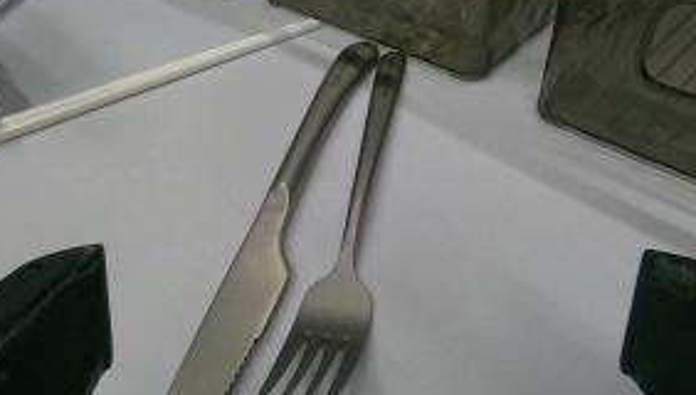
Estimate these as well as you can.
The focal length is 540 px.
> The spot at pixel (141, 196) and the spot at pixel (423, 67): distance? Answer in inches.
5.5in.
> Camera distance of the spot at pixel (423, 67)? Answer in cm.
25.9cm.
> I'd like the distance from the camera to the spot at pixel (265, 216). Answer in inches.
7.9in.
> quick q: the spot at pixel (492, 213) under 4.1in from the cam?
No.
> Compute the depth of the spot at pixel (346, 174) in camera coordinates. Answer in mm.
214mm.
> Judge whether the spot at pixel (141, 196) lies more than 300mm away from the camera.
No.
